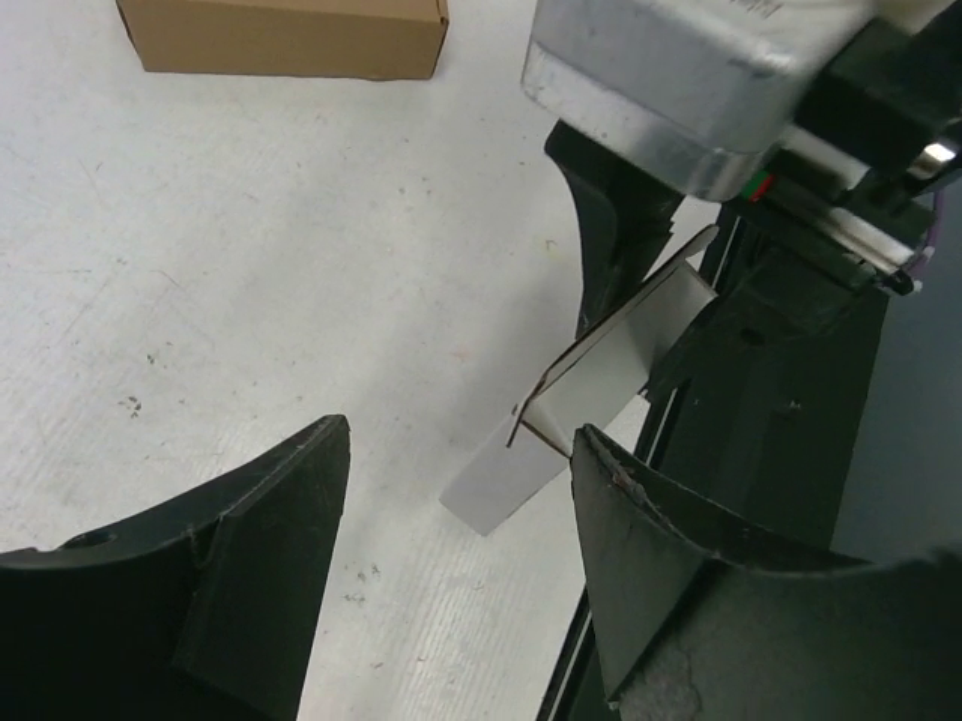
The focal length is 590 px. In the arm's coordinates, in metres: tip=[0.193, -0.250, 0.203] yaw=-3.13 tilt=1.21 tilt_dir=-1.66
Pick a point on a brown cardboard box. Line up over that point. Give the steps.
Brown cardboard box: at (332, 38)
Where the gripper would land: (381, 498)
Error right in the image ≈ -0.051 m
Error up in the image ≈ 0.265 m
Image right, in the arm's axes = (cos(yaw), sin(yaw)) = (cos(-3.13), sin(-3.13)) = (-1.000, -0.012)
Image up, in the arm's axes = (-sin(yaw), cos(yaw)) = (0.012, -1.000)
Move = error right × image right + error up × image up = -0.051 × (-1.000, -0.012) + 0.265 × (0.012, -1.000) = (0.054, -0.264) m
New position = tip + move = (0.193, -0.250) + (0.054, -0.264) = (0.247, -0.514) m
Length of the move = √(0.054² + (-0.264)²) = 0.269 m
Lined up before the move (within 0.02 m)? 0.269 ≥ 0.02, so no
